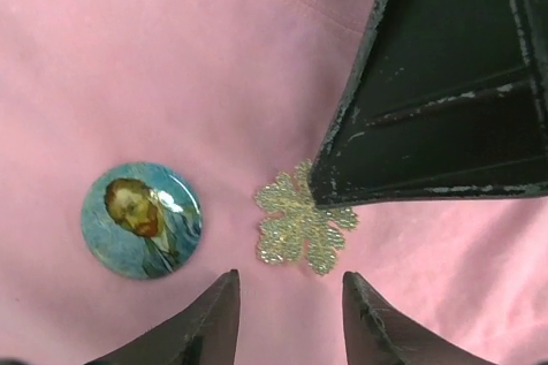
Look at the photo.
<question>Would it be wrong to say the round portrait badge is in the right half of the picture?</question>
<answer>Yes</answer>
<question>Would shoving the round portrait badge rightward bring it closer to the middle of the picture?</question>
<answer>Yes</answer>
